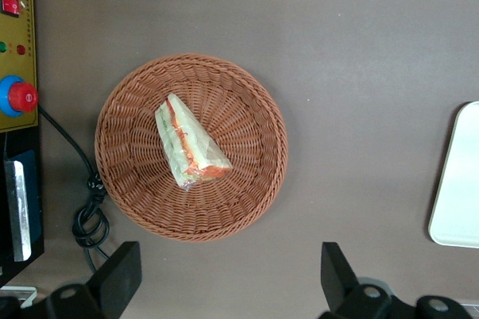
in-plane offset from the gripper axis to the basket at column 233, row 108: left 2 centimeters, then up 6 centimeters
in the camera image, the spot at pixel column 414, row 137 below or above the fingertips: above
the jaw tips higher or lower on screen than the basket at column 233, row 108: lower
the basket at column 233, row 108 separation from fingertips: 35 centimeters
